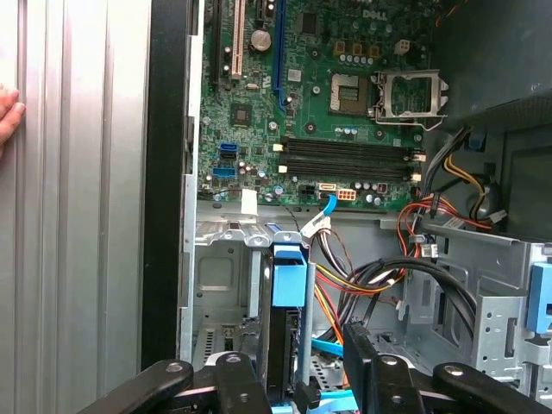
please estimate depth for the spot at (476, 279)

Around 29 cm.

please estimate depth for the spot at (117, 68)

Around 34 cm.

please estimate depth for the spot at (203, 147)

Around 34 cm.

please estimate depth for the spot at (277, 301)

Around 22 cm.

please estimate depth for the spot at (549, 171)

Around 34 cm.

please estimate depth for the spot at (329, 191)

Around 36 cm.

